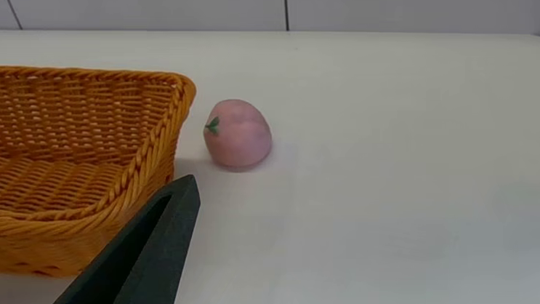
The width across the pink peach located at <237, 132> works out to 5.7 cm.
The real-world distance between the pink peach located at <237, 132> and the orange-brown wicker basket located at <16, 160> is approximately 21.4 cm.
